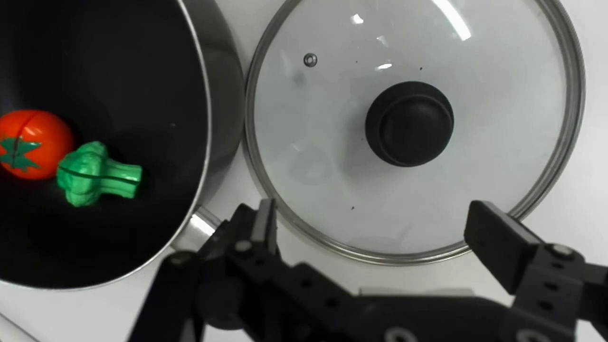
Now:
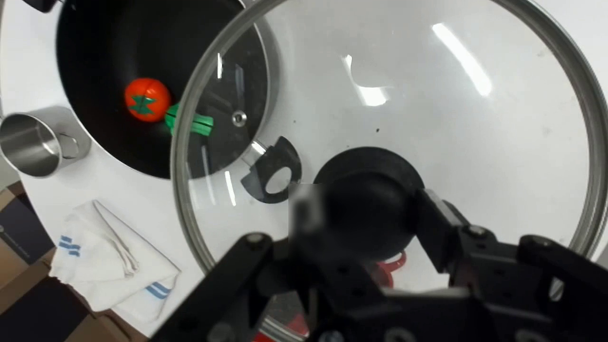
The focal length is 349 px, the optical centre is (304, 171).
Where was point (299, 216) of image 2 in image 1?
moved
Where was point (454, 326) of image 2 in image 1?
on the gripper
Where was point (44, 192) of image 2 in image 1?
out of view
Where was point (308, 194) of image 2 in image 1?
moved
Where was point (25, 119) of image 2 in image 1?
out of view
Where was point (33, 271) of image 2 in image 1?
out of view
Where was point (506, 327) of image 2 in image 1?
on the gripper
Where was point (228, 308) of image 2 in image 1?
on the gripper
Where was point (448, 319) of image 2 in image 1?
on the gripper
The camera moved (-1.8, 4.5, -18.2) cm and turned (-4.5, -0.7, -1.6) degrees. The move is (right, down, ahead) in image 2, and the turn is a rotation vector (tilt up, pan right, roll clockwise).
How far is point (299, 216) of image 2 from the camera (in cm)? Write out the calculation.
Match in image 1: it moved, so can't triangulate
Depth by eye ≈ 13.8 cm
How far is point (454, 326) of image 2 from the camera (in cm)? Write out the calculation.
Match in image 1: it moves with the camera, so can't triangulate
Depth by eye ≈ 8.6 cm
